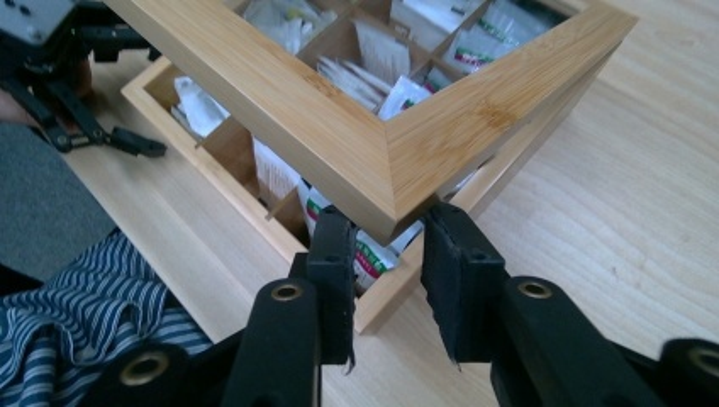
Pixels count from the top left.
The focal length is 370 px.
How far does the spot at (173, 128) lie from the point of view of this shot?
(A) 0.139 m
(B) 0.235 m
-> (B)
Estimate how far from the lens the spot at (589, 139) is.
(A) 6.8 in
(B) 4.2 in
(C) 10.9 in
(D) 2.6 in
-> (C)
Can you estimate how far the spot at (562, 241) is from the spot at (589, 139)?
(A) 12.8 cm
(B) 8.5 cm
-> (B)
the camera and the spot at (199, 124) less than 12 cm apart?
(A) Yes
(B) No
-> (B)
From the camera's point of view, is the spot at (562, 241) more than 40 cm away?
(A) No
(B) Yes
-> (A)
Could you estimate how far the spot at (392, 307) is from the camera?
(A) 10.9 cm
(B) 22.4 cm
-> (B)
